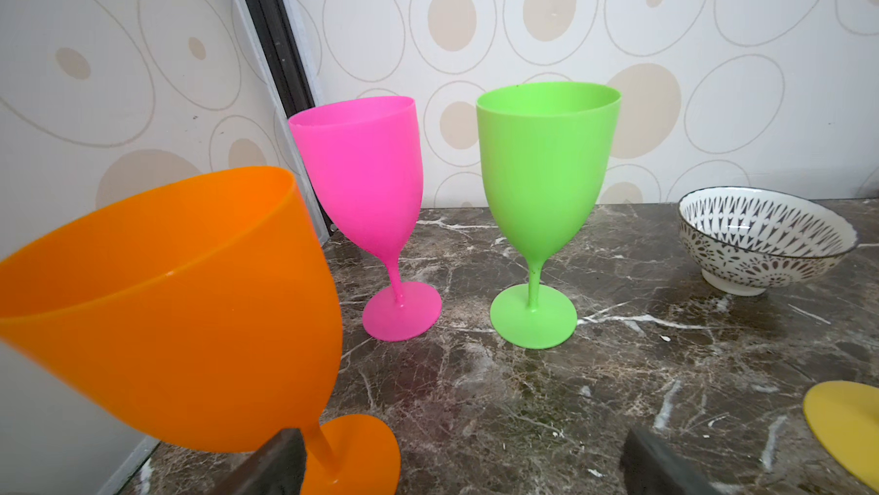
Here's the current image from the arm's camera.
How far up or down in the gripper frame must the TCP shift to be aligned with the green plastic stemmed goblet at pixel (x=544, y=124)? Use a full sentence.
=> The vertical component of the green plastic stemmed goblet's offset from the gripper axis, in the wrist image, is 7.0 cm up.
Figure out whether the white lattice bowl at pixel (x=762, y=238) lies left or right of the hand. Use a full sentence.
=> To bring the tool in line with the white lattice bowl, nudge it right.
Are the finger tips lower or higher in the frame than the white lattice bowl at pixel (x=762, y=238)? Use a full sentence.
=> The finger tips are lower in the frame.
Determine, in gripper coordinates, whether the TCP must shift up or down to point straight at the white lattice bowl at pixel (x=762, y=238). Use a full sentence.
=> To aim directly at the white lattice bowl at pixel (x=762, y=238), the end effector must shift, in its own frame, down.
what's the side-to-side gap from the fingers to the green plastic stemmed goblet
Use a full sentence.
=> I need to move sideways to line up with the green plastic stemmed goblet, and the move is 4.0 cm to the right.
